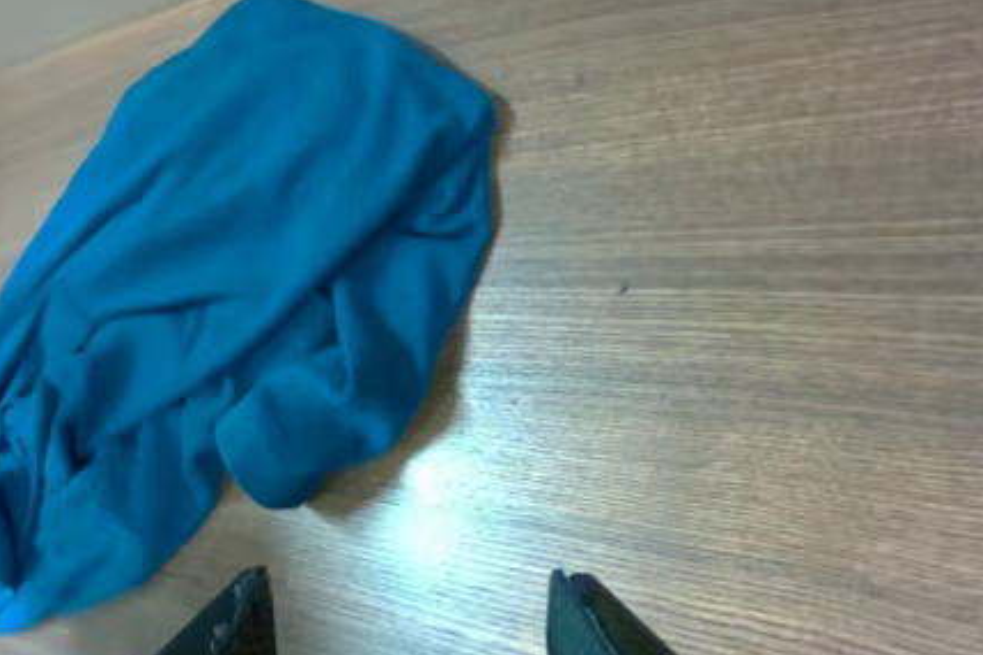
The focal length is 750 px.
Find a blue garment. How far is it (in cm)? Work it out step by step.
Location: (230, 302)
Endpoints: (50, 614), (397, 35)
Size in the image = sqrt((397 - 50)**2 + (614 - 35)**2) = 675 px
Physical size ~ 36.1 cm
Depth = focal length * physical size / size in the image = 750 * 36.1 / 675 = 40.1 cm
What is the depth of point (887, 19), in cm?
27.5
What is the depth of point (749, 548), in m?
0.25
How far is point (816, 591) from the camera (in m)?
0.24
